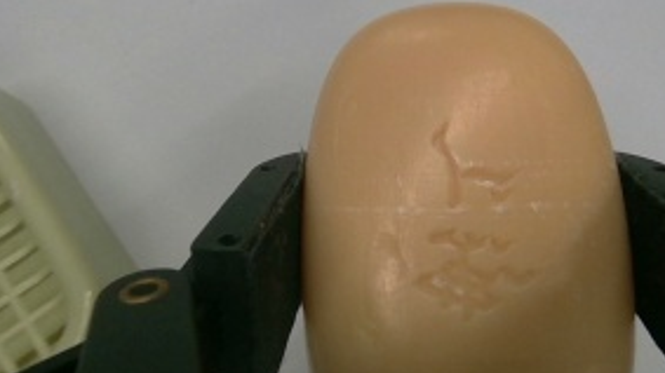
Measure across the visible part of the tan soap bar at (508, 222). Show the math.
Physical size ~ 5.0 cm
Opposite edges: (306, 222), (623, 222)
Size in pixels = 623 - 306 = 317 px
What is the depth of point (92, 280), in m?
0.132
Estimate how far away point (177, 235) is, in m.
0.167
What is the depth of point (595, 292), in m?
0.075
